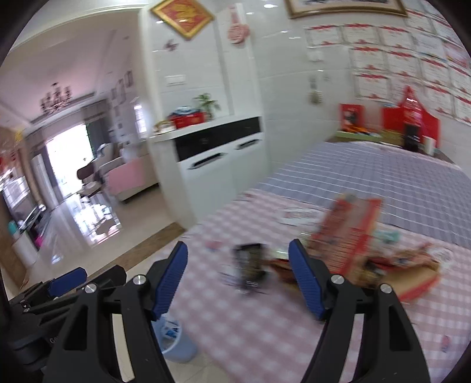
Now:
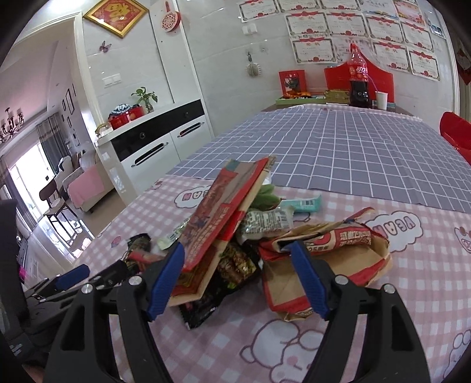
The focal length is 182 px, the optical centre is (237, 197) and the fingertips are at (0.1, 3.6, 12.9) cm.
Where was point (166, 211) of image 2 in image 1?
[270, 225]
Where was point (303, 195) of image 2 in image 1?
[383, 228]
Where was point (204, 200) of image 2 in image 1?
[327, 223]
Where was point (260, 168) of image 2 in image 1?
[375, 206]
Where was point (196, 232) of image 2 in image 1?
[326, 247]
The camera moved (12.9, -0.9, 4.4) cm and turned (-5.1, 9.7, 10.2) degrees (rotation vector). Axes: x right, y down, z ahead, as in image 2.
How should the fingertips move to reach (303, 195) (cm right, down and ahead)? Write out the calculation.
Match in image 1: (383, 228)
Lens distortion: too large to triangulate
Depth by eye ≈ 24.4 cm
Right of the camera ≈ 9.4 cm
Down from the camera ≈ -0.2 cm
Offset = (right, down, depth) - fingertips = (9.4, -0.2, 24.4) - (0.1, 3.6, 12.9) = (9.3, -3.8, 11.5) cm
Between the fingers? no
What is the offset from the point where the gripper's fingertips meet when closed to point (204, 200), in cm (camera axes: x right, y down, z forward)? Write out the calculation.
Match in image 1: (327, 223)
Lens distortion: too large to triangulate
Depth by eye ≈ 20.5 cm
Right of the camera = (x - centre x) · depth / focal length = (204 - 237) · 20.5 / 182 = -3.7 cm
Down from the camera = (y - centre y) · depth / focal length = (200 - 197) · 20.5 / 182 = 0.3 cm
Offset = (right, down, depth) - fingertips = (-3.7, 0.3, 20.5) - (0.1, 3.6, 12.9) = (-3.8, -3.3, 7.6) cm
Between the fingers? no
